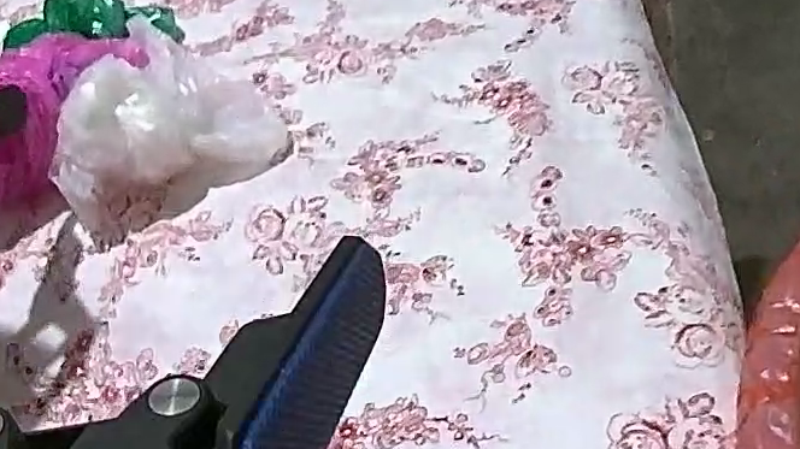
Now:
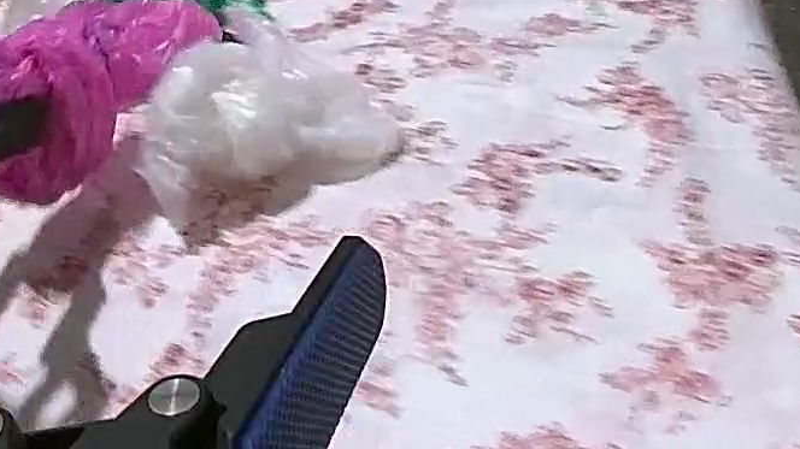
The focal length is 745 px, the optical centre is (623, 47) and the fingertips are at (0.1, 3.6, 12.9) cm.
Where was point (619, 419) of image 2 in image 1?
[470, 390]
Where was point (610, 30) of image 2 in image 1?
[486, 32]
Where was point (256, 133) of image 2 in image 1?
[155, 142]
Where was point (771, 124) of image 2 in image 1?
[633, 114]
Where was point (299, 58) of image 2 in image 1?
[198, 71]
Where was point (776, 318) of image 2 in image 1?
[621, 295]
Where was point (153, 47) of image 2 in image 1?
[68, 67]
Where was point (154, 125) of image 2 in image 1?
[66, 140]
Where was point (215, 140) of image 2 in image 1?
[117, 150]
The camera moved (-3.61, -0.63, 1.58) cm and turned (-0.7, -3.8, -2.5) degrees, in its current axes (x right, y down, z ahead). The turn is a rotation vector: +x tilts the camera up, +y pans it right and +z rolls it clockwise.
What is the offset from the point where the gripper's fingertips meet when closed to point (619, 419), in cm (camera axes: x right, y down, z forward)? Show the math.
Same point in image 1: (470, 390)
Lens distortion: too large to triangulate
Depth ≈ 19.1 cm
Right of the camera ≈ -0.1 cm
Down from the camera ≈ 10.5 cm
Offset = (right, down, depth) − fingertips = (-0.1, 10.5, 19.1) − (0.1, 3.6, 12.9) = (-0.2, 6.9, 6.2) cm
If I closed now, would that point be between the fingertips? no
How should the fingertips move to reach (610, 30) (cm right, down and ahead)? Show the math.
Same point in image 1: (486, 32)
Lens distortion: small
Corrected for the turn = (486, 32) rotated by (0.7, 3.8, 2.5) degrees = (537, 18)
Shift in x = 537 − 610 = -73 px
Pixels from centre = 537 − 623 = -86 px
Depth = (focal length × move right − pixels from centre × move ahead) / shift = (745 × (-3.61) − (-86) × 1.58) / (-73) = (-2689.45 − (-135.88)) / (-73) = -2553.57 / (-73) = 35.0 cm
Right of the camera = (x − centre x) × depth / focal length = (610 − 623) × 35.0 / 745 = -0.6 cm
Down from the camera = (y − centre y) × depth / focal length = (30 − 47) × 35.0 / 745 = -0.8 cm
Offset = (right, down, depth) − fingertips = (-0.6, -0.8, 35.0) − (0.1, 3.6, 12.9) = (-0.7, -4.4, 22.1) cm
If I closed now, would that point be between the fingertips? no
